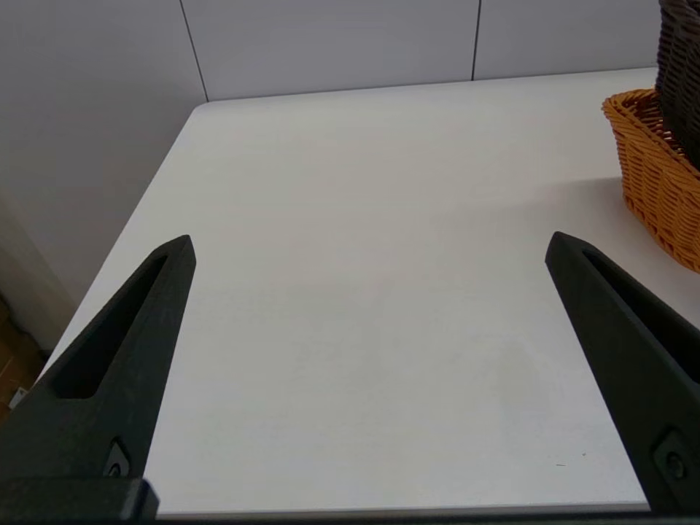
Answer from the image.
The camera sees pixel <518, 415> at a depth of 29.7 cm.
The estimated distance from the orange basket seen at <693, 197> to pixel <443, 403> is 22.4 cm.
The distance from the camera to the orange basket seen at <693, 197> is 32.5 cm.
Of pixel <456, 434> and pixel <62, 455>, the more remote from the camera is pixel <456, 434>.
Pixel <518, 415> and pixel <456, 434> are 4.3 cm apart.
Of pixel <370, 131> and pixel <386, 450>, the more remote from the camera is pixel <370, 131>.
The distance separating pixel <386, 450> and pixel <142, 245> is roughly 30.8 cm.
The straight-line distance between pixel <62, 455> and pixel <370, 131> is 57.5 cm.
